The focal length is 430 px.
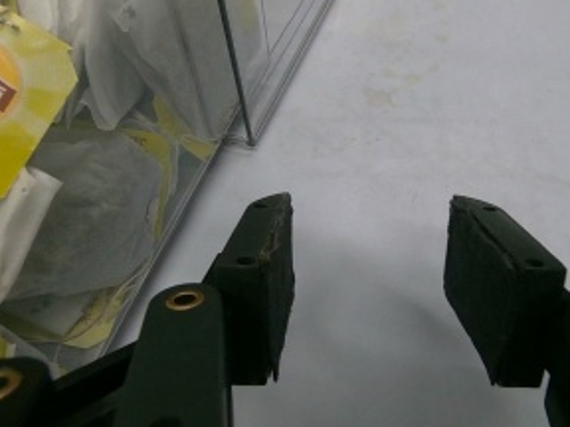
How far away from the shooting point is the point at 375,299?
119mm

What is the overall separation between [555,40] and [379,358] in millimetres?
164

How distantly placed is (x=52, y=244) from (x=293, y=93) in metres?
0.107

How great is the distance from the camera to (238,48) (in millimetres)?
127

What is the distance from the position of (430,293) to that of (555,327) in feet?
0.176

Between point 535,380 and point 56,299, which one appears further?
point 56,299

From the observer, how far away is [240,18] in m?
0.130

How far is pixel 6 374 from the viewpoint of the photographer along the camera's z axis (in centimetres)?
5.9

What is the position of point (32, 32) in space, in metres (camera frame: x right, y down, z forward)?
(-0.045, -0.032, 0.083)

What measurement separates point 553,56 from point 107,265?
18.7cm

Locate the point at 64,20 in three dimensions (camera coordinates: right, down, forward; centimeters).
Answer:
(-4.2, -3.7, 8.8)

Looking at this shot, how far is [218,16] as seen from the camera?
0.410ft

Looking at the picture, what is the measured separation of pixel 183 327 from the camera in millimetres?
65

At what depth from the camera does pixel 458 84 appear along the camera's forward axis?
0.167 meters

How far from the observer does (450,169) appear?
142mm

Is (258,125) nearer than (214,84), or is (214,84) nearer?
(214,84)

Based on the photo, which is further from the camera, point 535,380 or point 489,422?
point 489,422

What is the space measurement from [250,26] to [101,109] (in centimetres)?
6.3

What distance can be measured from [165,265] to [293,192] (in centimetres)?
4.6

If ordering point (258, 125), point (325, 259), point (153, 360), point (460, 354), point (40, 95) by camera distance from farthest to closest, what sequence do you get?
point (258, 125)
point (325, 259)
point (460, 354)
point (40, 95)
point (153, 360)

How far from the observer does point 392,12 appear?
200 mm

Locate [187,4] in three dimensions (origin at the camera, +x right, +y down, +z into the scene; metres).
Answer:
(-0.024, -0.053, 0.112)

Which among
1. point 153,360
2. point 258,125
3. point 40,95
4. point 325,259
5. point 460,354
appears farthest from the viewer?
point 258,125
